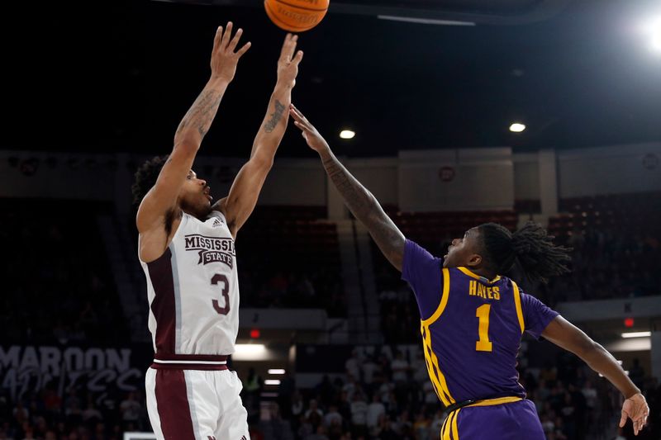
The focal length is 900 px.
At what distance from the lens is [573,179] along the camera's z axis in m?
26.4

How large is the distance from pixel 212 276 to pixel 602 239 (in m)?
21.2

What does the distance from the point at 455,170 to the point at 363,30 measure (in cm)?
935

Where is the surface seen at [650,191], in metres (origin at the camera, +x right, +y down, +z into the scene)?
(9.10, -0.82, 25.66)

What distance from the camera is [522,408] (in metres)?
4.57

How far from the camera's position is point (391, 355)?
20125mm

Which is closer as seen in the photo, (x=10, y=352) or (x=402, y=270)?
(x=402, y=270)

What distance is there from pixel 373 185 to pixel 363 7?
12780 mm

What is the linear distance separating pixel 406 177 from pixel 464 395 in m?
22.1

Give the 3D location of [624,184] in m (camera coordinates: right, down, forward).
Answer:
(8.44, -1.02, 25.95)

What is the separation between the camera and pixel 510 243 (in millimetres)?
4852

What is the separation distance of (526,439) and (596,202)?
22.4m

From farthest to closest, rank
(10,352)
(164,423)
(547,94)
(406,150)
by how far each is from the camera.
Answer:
1. (406,150)
2. (547,94)
3. (10,352)
4. (164,423)

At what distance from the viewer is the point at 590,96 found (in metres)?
22.3

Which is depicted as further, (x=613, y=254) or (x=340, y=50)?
(x=613, y=254)

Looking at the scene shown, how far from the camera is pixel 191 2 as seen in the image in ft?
45.6

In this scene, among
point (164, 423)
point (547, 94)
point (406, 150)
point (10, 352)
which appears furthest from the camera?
point (406, 150)

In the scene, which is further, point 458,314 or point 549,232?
point 549,232

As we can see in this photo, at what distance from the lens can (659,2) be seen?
15766mm

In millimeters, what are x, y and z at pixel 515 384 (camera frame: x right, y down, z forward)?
(961, 852, 4676)

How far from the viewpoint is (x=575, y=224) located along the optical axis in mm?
25438

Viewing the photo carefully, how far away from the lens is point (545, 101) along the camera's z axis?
22.8 meters

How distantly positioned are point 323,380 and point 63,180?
36.3 ft
